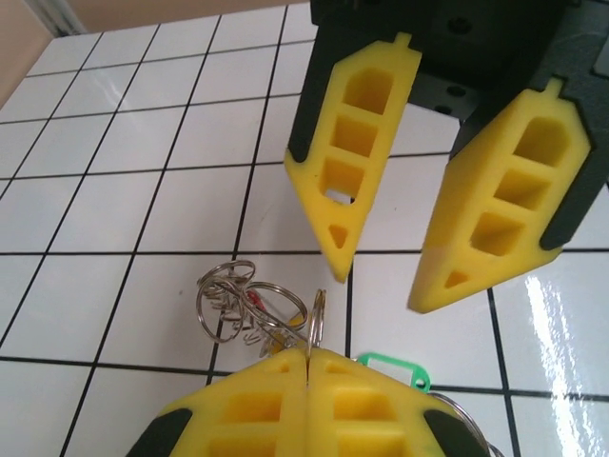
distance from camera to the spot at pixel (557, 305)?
Looks like 25.4 cm.

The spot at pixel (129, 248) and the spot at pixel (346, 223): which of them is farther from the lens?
The spot at pixel (129, 248).

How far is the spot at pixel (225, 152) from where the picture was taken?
That's 39.3 cm.

